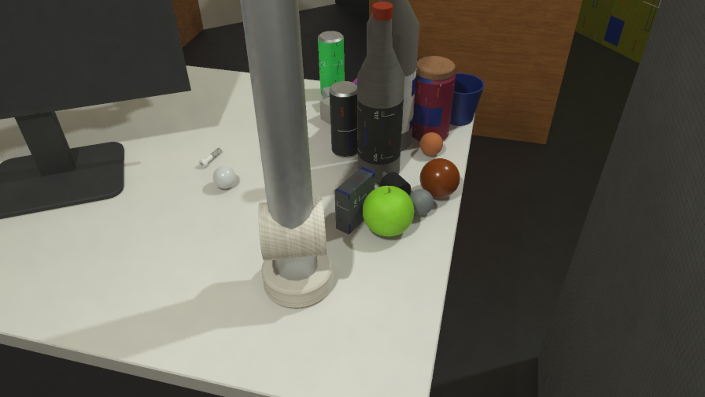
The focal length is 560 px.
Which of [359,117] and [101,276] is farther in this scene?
[359,117]

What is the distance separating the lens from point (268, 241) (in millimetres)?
702

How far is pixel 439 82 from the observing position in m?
0.987

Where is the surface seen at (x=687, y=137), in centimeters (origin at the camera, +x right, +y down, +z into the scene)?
(47.0, -8.6, 78.4)

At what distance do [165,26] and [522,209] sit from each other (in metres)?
1.689

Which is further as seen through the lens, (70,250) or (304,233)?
(70,250)

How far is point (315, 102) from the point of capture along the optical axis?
1.197 metres

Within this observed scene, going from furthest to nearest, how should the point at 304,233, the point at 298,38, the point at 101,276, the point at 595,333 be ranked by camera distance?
1. the point at 595,333
2. the point at 101,276
3. the point at 304,233
4. the point at 298,38

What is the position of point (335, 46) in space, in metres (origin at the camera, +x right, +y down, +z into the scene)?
(-0.034, -0.308, 1.129)

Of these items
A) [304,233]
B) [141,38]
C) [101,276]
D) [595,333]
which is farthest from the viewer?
[595,333]

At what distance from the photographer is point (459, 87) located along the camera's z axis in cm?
113.7

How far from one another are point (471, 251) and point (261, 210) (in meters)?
1.461

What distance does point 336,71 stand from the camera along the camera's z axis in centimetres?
116.5

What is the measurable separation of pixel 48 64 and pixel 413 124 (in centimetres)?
62.5

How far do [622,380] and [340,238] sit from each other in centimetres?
50.9

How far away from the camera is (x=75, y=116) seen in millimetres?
1165

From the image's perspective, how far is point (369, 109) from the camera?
89.2 cm

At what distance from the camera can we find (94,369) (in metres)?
1.686

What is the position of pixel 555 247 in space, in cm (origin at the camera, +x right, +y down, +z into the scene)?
(75.2, 18.2, 206.4)

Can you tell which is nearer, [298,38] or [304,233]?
[298,38]

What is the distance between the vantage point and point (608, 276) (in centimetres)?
107.2

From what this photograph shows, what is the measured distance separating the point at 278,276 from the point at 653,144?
65.2 centimetres

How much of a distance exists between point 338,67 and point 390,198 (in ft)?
1.420
